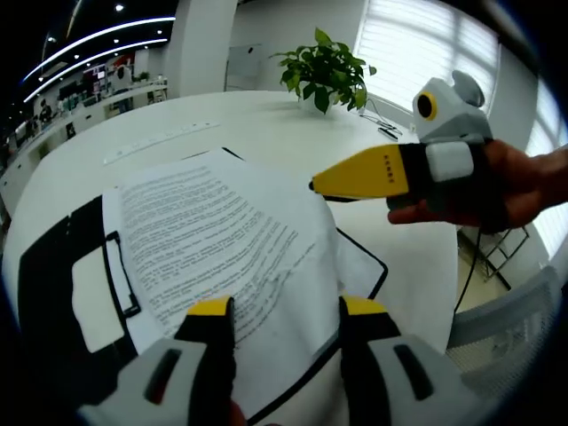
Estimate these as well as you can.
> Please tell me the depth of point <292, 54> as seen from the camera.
58.3 centimeters, roughly.
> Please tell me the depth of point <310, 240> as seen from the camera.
17.6 centimeters, roughly.
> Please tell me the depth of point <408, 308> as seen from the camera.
14.2 centimeters, roughly.
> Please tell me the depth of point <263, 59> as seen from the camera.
217.8 centimeters, roughly.
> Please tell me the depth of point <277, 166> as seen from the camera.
29.2 centimeters, roughly.
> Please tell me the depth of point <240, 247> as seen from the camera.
15.9 centimeters, roughly.
